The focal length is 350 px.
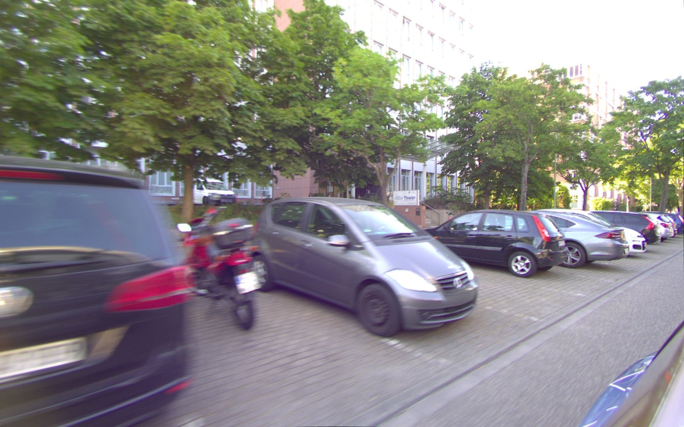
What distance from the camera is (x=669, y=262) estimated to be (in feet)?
35.1

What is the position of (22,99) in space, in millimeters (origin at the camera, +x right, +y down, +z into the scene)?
(-6671, -2245, 7493)

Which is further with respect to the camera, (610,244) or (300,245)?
(610,244)

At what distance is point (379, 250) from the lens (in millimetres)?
4271

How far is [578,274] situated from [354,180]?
1151 centimetres

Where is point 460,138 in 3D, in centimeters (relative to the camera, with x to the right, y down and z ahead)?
(888, -490, 2553)

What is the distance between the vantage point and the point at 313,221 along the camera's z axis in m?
5.17

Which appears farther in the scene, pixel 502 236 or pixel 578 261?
pixel 578 261

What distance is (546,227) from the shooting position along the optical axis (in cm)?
767

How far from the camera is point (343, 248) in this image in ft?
15.2

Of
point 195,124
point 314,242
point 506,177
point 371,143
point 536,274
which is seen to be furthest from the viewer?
point 506,177

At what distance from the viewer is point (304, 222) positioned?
5280 millimetres

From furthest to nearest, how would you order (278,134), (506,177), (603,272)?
(506,177) → (278,134) → (603,272)

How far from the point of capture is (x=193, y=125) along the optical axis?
12.6 metres

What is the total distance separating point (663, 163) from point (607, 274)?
26.0 m

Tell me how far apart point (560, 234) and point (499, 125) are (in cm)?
1773

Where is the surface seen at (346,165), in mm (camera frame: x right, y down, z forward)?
(414, -1990, 16591)

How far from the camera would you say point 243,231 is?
12.9 ft

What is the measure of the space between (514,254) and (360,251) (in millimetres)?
5205

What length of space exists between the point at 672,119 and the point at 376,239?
101ft

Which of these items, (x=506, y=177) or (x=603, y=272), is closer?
(x=603, y=272)

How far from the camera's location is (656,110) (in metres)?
25.8

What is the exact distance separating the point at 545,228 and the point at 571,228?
251 cm
